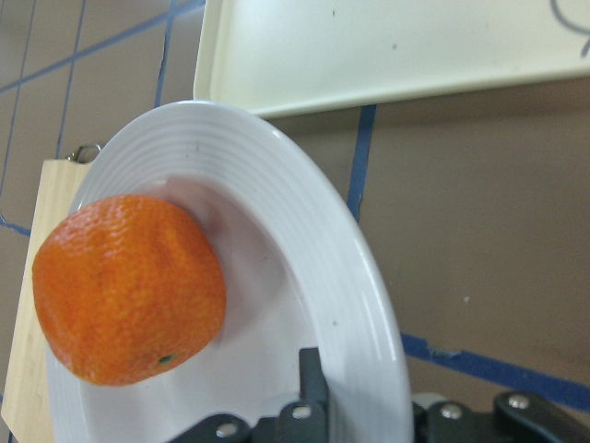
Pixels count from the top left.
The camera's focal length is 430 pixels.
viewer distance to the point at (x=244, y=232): 0.172 meters
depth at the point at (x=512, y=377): 0.183 meters
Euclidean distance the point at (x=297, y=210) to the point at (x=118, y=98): 0.411 meters
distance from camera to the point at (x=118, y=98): 0.468 meters
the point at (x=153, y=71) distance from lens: 0.423 meters
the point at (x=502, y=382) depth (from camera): 0.185 meters
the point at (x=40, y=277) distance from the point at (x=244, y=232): 0.084 meters
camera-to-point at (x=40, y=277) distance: 0.172 meters
